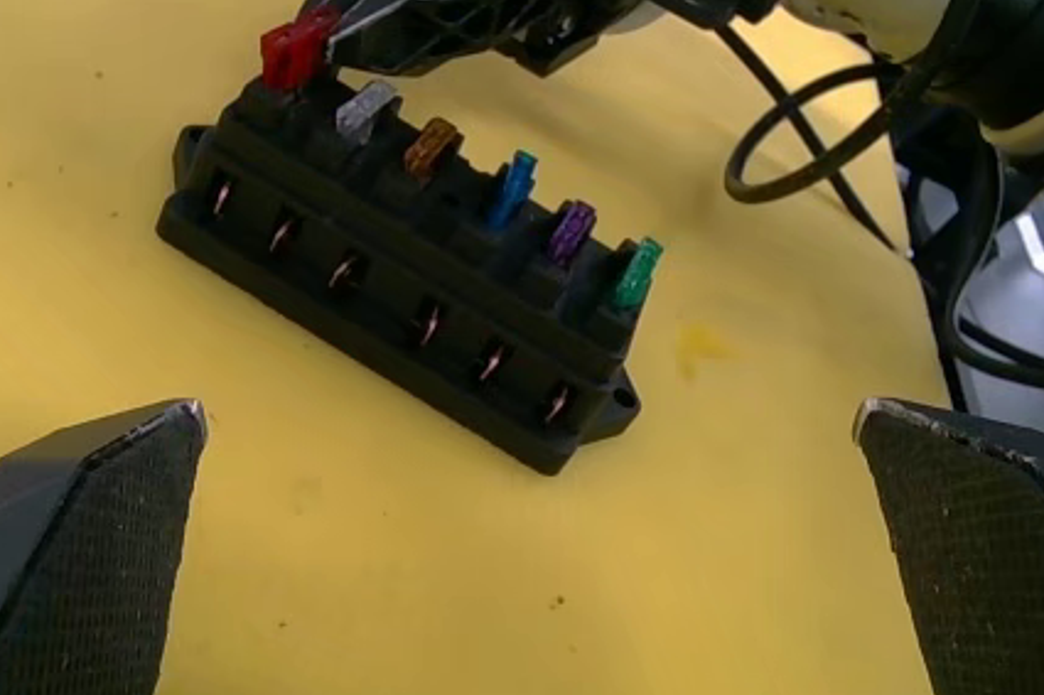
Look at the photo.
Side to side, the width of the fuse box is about 46 mm.
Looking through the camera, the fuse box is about 187 mm away.
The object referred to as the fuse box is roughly 92 mm long.
